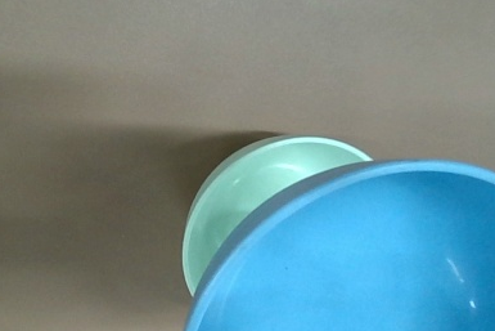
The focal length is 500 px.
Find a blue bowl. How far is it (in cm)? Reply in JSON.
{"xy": [404, 300], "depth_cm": 18.6}
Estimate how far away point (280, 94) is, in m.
0.318
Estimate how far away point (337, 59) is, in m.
0.317
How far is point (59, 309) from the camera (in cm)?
34.2
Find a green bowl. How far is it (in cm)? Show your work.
Pixel: (275, 164)
Endpoints: (183, 246), (326, 137)
Size in pixels = sqrt((326 - 183)^2 + (246 - 137)^2) = 180 px
Real size: about 10.6 cm
Distance = focal length * real size / size in pixels = 500 * 10.6 / 180 = 29.4 cm
